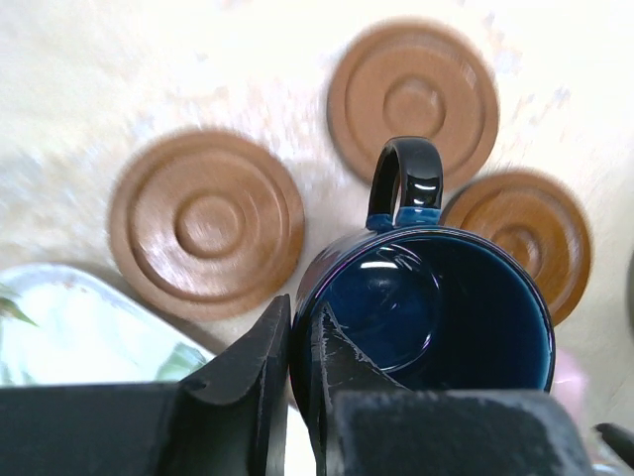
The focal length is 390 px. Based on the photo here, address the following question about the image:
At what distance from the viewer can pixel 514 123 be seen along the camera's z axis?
257mm

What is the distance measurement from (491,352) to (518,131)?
172 millimetres

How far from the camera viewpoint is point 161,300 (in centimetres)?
21.7

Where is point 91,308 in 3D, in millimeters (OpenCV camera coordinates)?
(-131, 38, 216)

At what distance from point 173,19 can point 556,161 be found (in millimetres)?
261

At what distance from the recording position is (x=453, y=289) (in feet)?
0.56

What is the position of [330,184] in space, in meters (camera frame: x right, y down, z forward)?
(0.004, -0.035, 0.240)

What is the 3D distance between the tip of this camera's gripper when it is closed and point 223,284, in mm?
90

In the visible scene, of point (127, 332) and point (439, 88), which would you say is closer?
point (127, 332)

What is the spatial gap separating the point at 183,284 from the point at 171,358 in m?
0.04

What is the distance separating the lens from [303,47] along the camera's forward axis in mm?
237

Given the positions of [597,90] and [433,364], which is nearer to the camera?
[433,364]

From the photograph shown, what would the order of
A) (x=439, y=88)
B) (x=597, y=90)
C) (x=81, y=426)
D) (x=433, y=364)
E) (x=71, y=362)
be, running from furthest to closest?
(x=597, y=90) > (x=439, y=88) > (x=71, y=362) > (x=433, y=364) > (x=81, y=426)

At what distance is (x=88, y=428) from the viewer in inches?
1.21

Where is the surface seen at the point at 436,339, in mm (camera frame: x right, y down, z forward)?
(52, 46, 178)

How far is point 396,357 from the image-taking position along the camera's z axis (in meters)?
0.19

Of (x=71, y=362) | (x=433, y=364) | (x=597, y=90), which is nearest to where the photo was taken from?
(x=433, y=364)

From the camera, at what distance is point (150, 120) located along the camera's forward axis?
0.735 feet

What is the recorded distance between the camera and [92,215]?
220 mm

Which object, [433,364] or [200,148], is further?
[200,148]

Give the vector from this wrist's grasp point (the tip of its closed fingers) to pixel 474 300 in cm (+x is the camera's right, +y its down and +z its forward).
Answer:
(7.0, 0.0, 1.0)

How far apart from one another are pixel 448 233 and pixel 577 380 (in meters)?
0.22

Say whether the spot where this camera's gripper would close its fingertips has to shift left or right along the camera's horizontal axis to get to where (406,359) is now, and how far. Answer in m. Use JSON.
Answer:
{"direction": "right", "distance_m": 0.048}

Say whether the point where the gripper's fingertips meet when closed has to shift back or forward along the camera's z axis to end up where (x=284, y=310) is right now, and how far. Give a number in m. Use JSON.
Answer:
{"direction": "back", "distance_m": 0.021}

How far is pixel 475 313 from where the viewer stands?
158 millimetres

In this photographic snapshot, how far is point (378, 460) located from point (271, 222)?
20.1 centimetres

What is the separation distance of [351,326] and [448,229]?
0.08 metres
